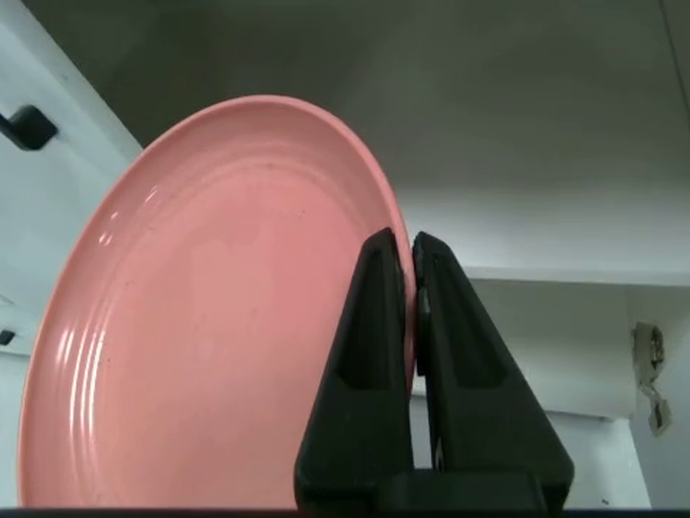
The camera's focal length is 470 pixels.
Who is nearer to the camera, the spot at x=38, y=46 or the spot at x=571, y=87?
(a) the spot at x=571, y=87 (b) the spot at x=38, y=46
Answer:
b
Which of the spot at x=286, y=455 and the spot at x=555, y=465 is at the front, depth-wise?
(a) the spot at x=555, y=465 (b) the spot at x=286, y=455
Answer:
a
What depth would a depth sensor at the camera report for the spot at x=358, y=45?
(a) 20.9 in (b) 40.7 in (c) 79.3 in
Answer:
a
Tell me how far into the scene the spot at x=239, y=340 sits, measured from the camera.
(a) 6.1 in (b) 22.2 in (c) 3.2 in (d) 11.7 in
Answer:
a
what is distance of the spot at x=302, y=213 to the camera
(a) 11.5 in (b) 8.2 in (c) 5.8 in
Answer:
c
